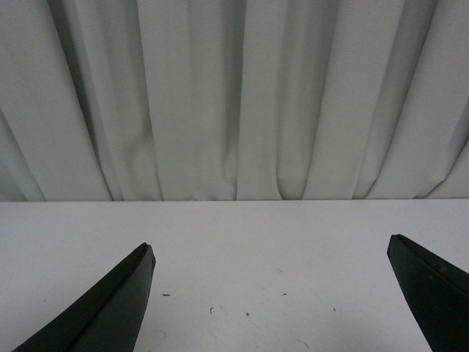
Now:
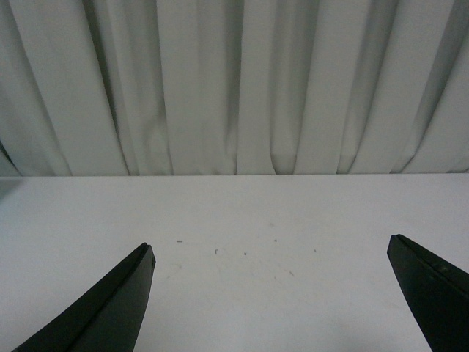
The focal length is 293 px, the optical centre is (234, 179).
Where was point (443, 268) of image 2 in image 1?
on the gripper
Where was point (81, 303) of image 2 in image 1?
on the gripper
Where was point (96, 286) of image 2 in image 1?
on the gripper
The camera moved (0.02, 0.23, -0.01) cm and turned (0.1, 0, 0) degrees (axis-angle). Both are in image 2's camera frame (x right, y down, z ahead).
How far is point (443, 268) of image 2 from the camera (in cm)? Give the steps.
Match in image 1: it moves with the camera, so can't triangulate
Estimated depth ≈ 7.8 cm
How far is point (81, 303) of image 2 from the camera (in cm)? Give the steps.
Match in image 1: it moves with the camera, so can't triangulate
Estimated depth ≈ 7.1 cm
